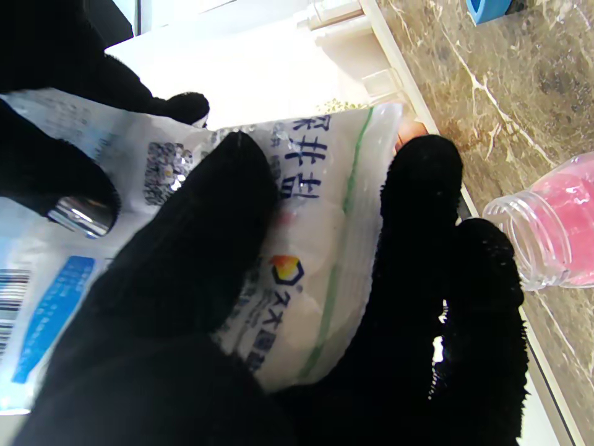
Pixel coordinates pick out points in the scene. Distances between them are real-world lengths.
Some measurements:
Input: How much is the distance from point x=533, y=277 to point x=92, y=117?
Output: 19.6 cm
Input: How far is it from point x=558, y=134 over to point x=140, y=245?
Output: 36.1 cm
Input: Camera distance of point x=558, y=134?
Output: 30.6 cm
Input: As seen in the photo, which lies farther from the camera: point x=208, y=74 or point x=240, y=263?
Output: point x=208, y=74
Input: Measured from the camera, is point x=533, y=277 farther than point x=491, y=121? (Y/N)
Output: N
